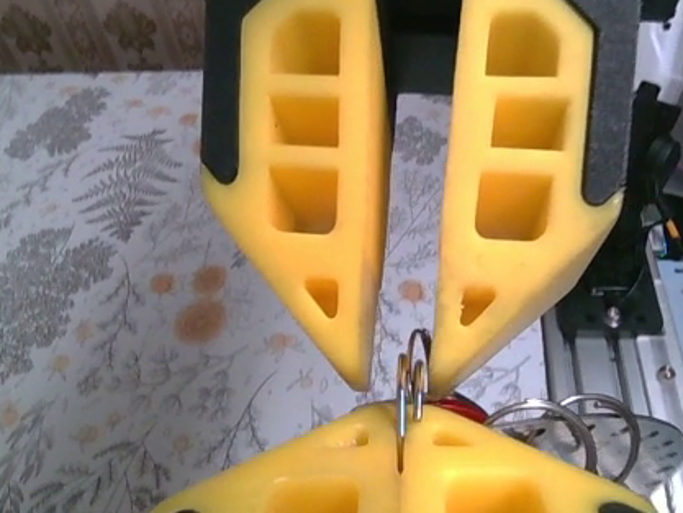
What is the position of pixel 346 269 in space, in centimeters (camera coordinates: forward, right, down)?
(9.5, 0.1, 0.2)

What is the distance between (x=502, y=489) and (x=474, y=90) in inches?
2.10

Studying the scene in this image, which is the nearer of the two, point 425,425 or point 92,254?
point 425,425

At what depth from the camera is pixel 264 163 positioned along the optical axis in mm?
97

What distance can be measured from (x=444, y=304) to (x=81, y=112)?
711 millimetres

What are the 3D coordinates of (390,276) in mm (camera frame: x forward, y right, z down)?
(506, 39, 15)

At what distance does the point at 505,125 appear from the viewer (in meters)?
0.10

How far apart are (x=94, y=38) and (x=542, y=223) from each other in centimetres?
84.0

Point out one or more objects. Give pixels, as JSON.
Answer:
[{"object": "keyring", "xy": [413, 385]}]

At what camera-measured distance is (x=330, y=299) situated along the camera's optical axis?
0.326 feet

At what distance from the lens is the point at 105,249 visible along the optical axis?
1.860 ft

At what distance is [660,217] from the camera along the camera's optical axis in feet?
1.60

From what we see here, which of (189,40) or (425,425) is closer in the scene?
(425,425)

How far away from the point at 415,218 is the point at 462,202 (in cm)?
45.5

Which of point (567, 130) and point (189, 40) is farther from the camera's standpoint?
point (189, 40)

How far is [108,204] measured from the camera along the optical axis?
0.61 m

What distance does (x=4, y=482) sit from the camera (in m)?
0.44

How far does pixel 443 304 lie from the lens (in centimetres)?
9.3
